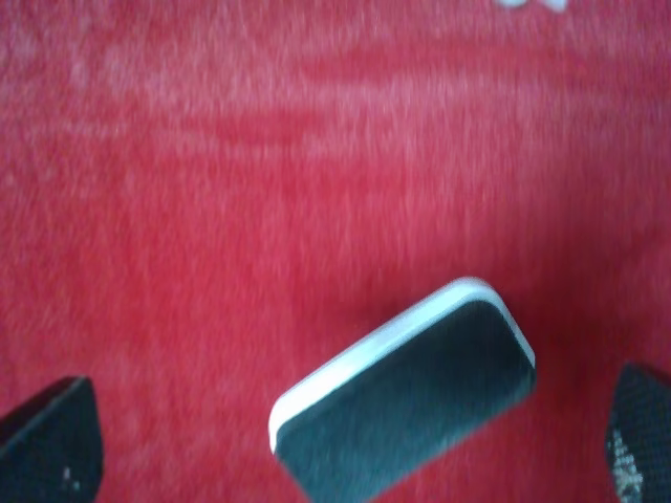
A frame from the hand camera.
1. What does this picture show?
It shows a dark and white block, which looks like a board eraser, lying on a red plush cloth between the dark fingers of a gripper.
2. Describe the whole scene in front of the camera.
A block-shaped object with a dark top and a pale, rounded edge lies at an angle on a red, fuzzy cloth. Dark gripper fingers show at the lower left and right edges of the picture. A small bit of something white is just visible at the top edge, towards the right.
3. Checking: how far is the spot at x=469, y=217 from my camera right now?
~308 mm.
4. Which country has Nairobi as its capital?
Kenya
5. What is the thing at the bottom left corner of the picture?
A dark gripper finger
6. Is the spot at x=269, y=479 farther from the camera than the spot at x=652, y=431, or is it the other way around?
The spot at x=269, y=479.
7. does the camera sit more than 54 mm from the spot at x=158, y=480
Yep.
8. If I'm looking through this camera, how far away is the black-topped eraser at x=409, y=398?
~294 mm.
